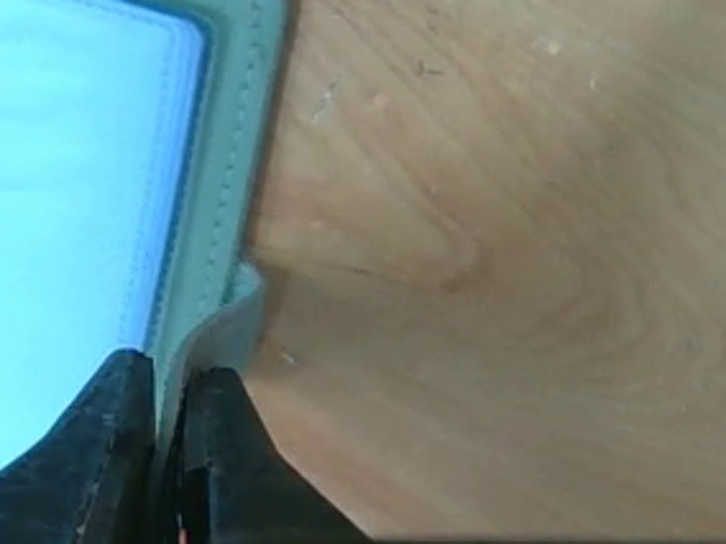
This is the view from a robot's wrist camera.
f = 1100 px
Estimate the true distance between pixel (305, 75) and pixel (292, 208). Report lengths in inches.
0.8 inches
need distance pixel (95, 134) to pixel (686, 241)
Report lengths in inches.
3.2 inches
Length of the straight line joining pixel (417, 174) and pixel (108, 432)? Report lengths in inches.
2.4 inches
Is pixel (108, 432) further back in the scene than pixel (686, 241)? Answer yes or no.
no
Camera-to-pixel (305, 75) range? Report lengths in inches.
5.9 inches
